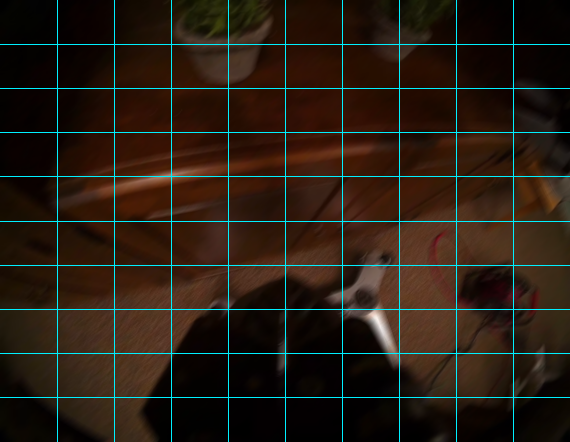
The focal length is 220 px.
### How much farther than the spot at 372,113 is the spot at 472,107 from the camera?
5.7 cm.

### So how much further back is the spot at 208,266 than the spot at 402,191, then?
19.9 cm.

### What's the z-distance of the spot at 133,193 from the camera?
19.5 cm.

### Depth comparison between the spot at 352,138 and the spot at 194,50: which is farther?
The spot at 352,138.

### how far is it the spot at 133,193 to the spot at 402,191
48.9 cm.

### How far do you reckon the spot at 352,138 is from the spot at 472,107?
27.9 cm.

